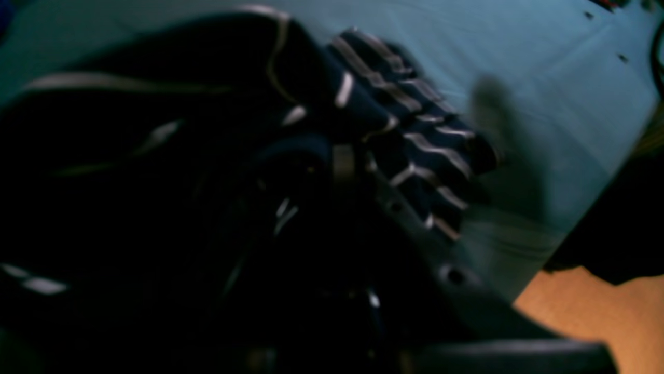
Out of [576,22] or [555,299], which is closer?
[576,22]

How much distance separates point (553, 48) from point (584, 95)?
0.09 metres

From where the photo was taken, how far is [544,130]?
1.169ft

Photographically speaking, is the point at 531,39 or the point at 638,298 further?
the point at 638,298

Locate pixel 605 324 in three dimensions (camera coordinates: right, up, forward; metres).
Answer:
(1.061, -0.534, 1.094)

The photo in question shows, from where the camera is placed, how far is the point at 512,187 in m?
0.32

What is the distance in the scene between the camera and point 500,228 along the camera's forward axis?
0.964 ft

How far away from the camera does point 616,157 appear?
373mm

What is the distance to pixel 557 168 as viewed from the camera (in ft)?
1.12

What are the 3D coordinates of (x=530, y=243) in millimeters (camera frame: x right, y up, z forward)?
(204, -57, 296)

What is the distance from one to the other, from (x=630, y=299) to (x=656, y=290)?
0.558 ft

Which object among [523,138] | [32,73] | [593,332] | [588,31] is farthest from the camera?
[593,332]

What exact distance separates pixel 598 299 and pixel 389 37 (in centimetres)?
141.5

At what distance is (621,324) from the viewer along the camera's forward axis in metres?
1.10

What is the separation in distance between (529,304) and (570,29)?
101.2 centimetres

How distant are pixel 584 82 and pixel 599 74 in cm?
4.5

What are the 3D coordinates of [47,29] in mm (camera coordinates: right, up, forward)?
(-286, 158, 271)

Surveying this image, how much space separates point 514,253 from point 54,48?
1.633 feet

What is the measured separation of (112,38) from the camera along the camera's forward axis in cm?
28.0

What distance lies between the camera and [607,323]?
1097 mm

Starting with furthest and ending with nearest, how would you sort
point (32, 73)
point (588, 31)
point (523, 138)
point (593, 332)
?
1. point (593, 332)
2. point (588, 31)
3. point (523, 138)
4. point (32, 73)

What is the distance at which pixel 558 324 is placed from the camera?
3.506 ft

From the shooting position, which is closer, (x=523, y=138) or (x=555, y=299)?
(x=523, y=138)
